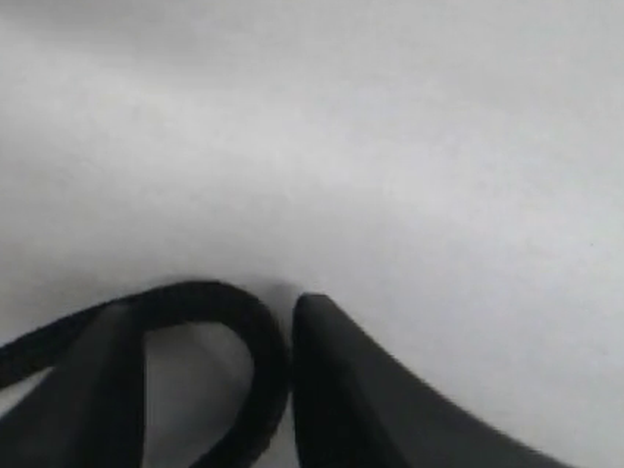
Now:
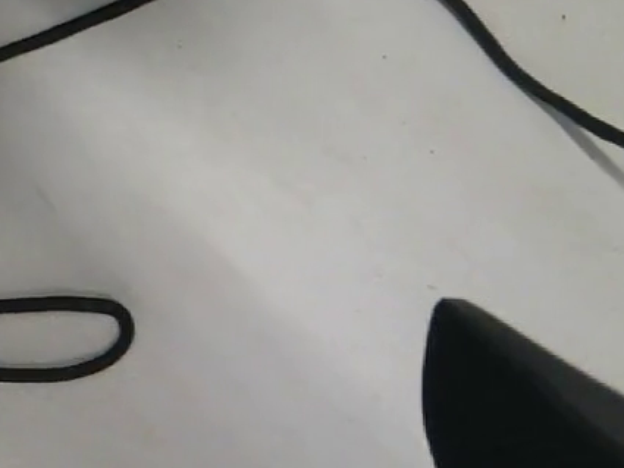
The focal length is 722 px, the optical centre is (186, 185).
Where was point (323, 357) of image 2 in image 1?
out of view
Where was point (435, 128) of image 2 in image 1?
out of view
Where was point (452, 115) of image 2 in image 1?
out of view
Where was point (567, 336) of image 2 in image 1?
out of view
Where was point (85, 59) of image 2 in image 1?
out of view
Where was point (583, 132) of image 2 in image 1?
out of view
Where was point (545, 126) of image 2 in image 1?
out of view
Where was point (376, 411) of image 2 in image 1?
out of view
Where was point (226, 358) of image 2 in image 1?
[588, 334]
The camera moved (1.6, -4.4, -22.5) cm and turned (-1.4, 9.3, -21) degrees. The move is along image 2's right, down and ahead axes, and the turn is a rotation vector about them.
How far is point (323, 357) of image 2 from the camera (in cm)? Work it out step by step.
Same point in image 1: out of view, so can't triangulate
Depth by eye ~ 36.9 cm
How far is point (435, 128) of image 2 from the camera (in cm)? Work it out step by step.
Same point in image 1: out of view, so can't triangulate
Depth by eye ~ 37.7 cm
